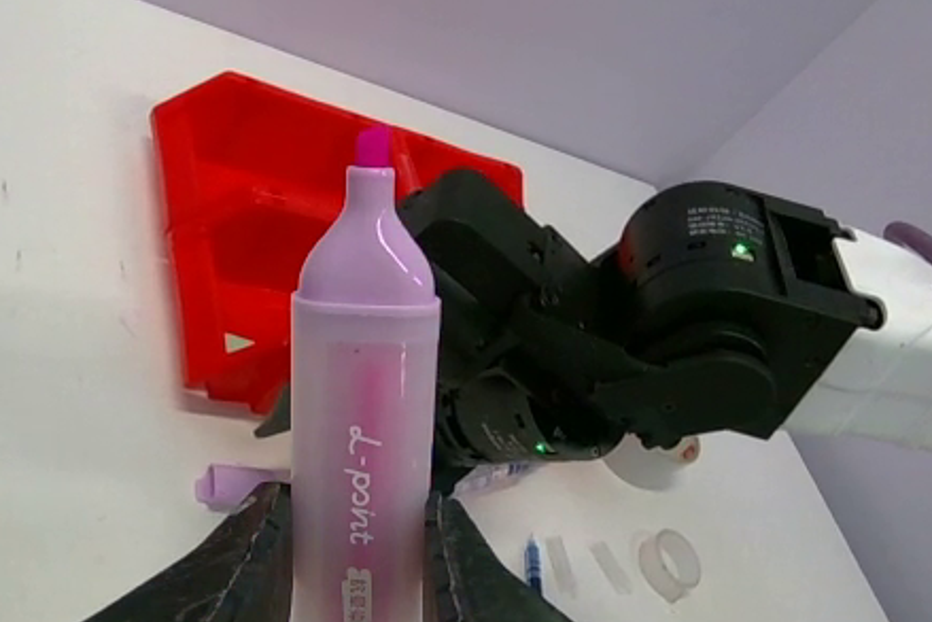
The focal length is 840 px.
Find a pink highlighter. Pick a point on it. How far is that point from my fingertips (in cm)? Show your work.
Where the fingertips would meet: pixel (358, 508), depth: about 14.9 cm
Pink highlighter: pixel (366, 306), depth: about 12.8 cm
Ahead = object depth - fingertip depth = 12.8 - 14.9 = -2.1 cm
Right of the fingertips: about 0.2 cm
Down from the fingertips: about -3.3 cm
Distance = sqrt(ahead^2 + right^2 + down^2) = sqrt((-2.1)^2 + 0.2^2 + (-3.3)^2) = 3.9 cm
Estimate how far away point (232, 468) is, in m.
0.482
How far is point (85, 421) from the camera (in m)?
0.466
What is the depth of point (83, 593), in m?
0.415
